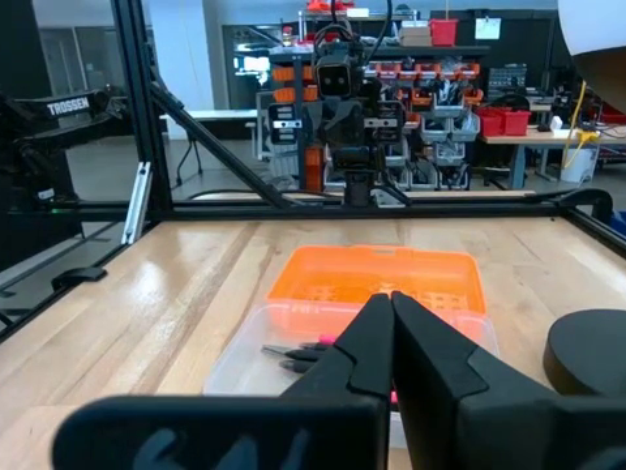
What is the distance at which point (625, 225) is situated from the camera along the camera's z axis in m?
2.376

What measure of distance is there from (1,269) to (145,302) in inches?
100.88

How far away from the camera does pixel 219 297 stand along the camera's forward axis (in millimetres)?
504

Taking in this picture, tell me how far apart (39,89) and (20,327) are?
9.122 ft

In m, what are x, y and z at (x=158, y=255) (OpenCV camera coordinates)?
(-0.225, 0.030, 0.636)

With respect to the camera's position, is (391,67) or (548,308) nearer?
(548,308)

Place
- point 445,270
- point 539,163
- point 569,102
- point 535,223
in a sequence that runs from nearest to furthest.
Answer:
point 445,270 < point 535,223 < point 569,102 < point 539,163

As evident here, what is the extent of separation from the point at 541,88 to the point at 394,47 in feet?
6.646

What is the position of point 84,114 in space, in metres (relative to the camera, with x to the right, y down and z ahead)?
(-0.354, -0.188, 0.681)

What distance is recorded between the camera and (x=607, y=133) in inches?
87.88

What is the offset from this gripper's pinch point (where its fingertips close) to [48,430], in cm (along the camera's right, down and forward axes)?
(-21.3, 12.5, 21.5)

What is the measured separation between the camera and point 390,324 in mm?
83

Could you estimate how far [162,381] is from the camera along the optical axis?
0.366 meters

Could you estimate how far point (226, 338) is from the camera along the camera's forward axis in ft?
1.381

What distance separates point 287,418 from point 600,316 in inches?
16.99

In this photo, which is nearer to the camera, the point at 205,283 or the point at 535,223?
the point at 205,283

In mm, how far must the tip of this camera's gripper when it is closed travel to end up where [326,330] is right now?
303

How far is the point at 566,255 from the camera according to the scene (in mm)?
564

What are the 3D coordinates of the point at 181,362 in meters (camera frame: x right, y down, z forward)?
(-0.118, 0.115, 0.390)

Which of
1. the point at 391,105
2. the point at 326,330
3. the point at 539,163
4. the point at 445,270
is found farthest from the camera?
the point at 539,163

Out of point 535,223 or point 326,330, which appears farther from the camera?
point 535,223

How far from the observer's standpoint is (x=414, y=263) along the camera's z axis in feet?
1.648

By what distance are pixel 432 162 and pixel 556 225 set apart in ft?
5.351

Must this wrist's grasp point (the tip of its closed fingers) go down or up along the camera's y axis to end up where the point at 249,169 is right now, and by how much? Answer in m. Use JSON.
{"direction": "up", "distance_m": 0.134}

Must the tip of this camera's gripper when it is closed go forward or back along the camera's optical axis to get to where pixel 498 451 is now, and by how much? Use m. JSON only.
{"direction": "back", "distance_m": 0.064}

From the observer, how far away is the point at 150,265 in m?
0.601
